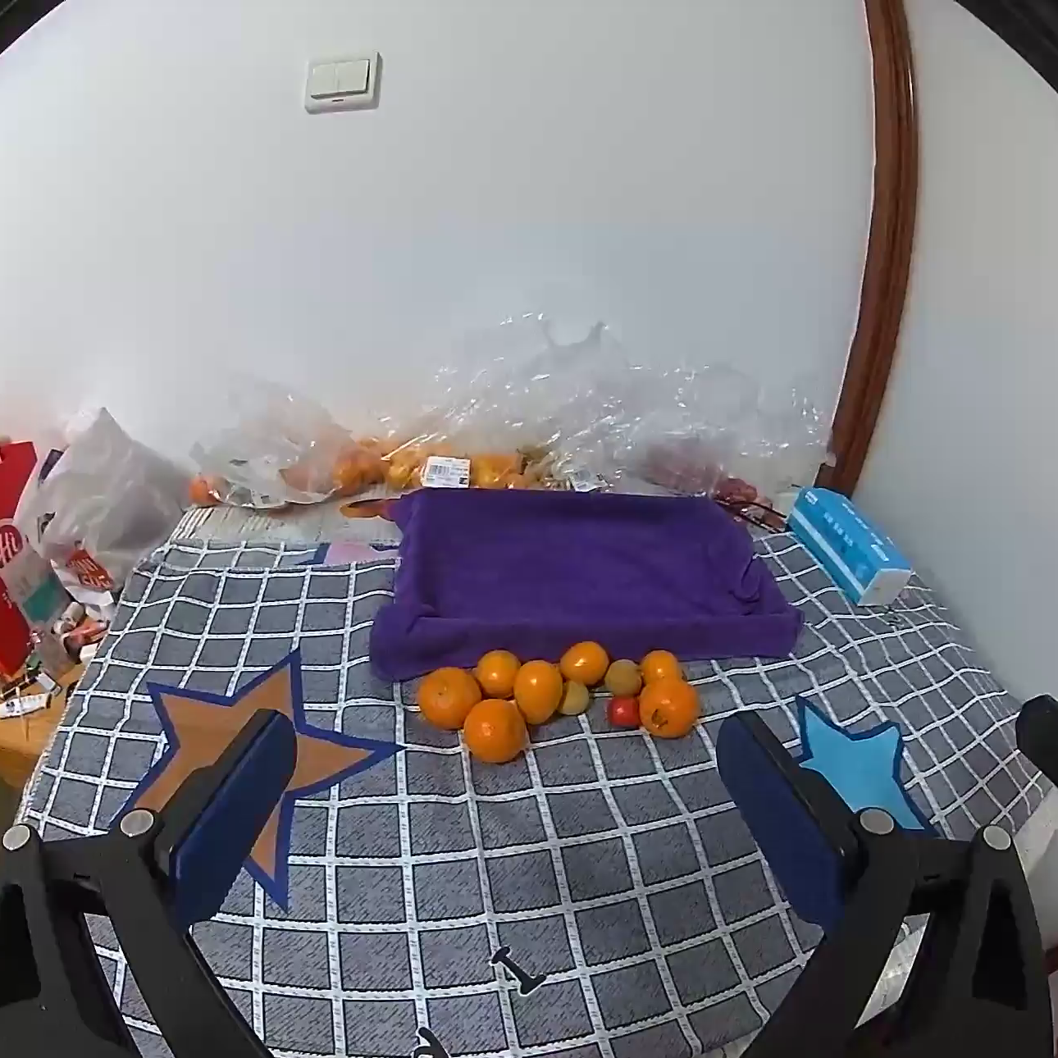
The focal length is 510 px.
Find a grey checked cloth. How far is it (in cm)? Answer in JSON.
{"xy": [600, 856], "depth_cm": 24.7}
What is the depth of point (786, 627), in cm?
38.6
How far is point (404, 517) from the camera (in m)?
0.49
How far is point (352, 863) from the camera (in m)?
0.23
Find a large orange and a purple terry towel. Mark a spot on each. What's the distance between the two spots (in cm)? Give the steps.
Large orange: pixel (496, 727), depth ~ 29.2 cm
Purple terry towel: pixel (532, 572), depth ~ 46.4 cm
Difference in the image plane ~ 9.6 cm
Depth difference = 46.4 - 29.2 = 17.2 cm
Total distance = sqrt(difference in the image plane**2 + depth difference**2) = sqrt(9.6**2 + 17.2**2) = 19.7 cm
